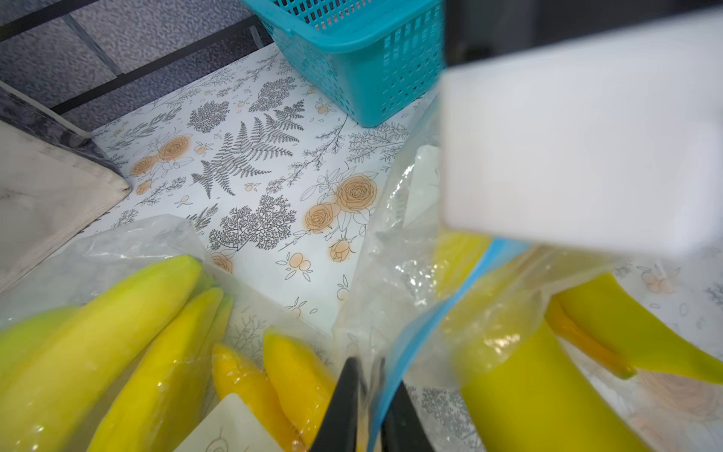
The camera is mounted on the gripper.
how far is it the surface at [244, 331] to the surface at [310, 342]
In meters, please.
Approx. 0.056 metres
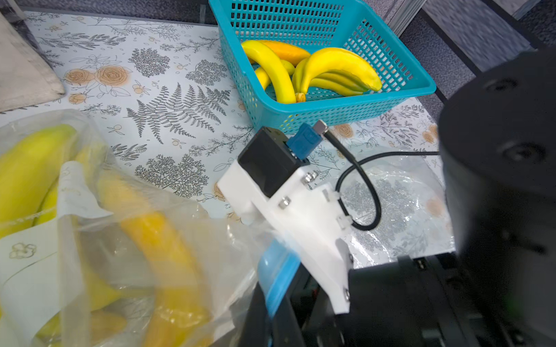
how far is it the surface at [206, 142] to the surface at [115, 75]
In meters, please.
Approx. 0.164 metres
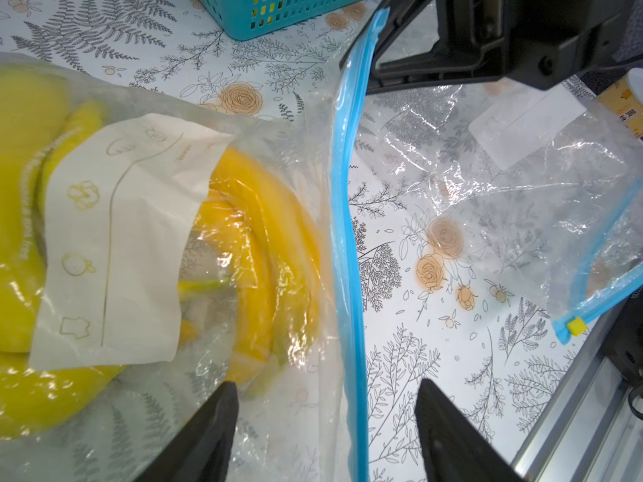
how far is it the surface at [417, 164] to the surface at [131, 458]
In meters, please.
Approx. 0.317 metres
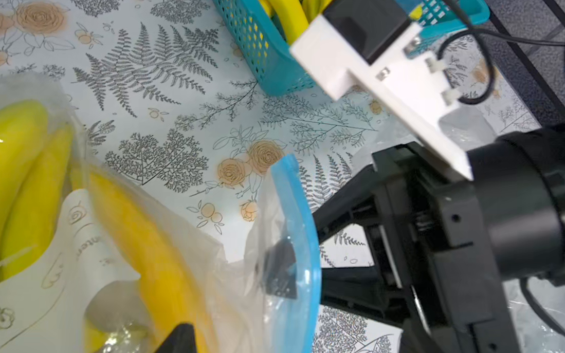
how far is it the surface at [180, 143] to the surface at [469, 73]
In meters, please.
Approx. 0.479 metres
